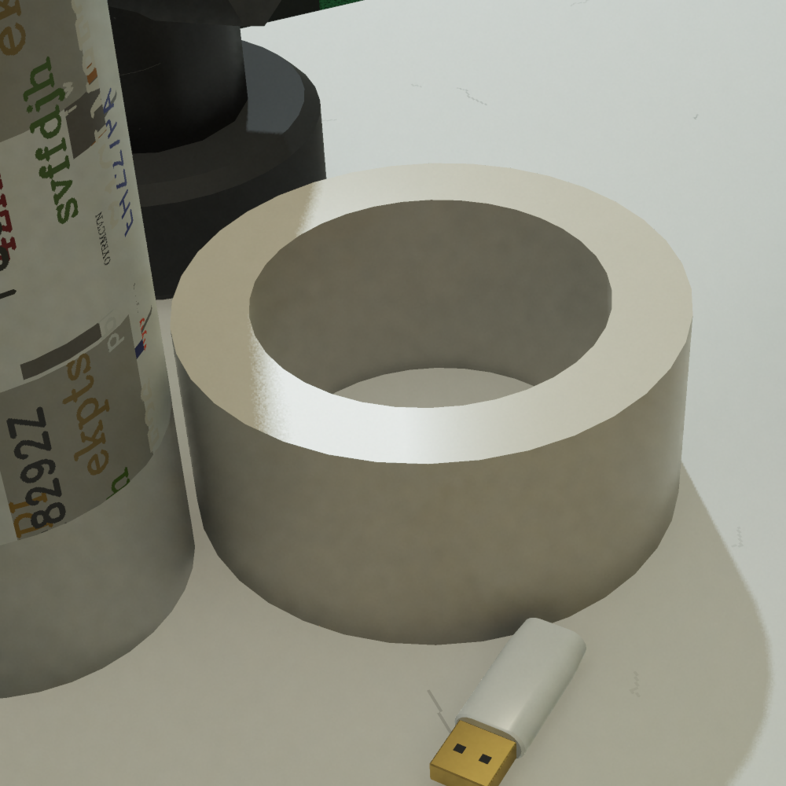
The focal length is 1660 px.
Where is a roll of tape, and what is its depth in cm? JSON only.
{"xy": [438, 479], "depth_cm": 30.8}
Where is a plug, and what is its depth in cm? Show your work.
Position in the image: (508, 705)
Edges: (476, 688), (539, 729)
Size in pixels = √((539 - 476)² + (729 - 688)²) = 75 px
Actual size ≈ 1.4 cm
Distance = focal length · actual size / size in pixels = 1660 · 1.4 / 75 = 31.0 cm
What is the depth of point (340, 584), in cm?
32.9
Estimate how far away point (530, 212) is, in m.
0.37
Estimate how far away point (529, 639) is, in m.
0.32
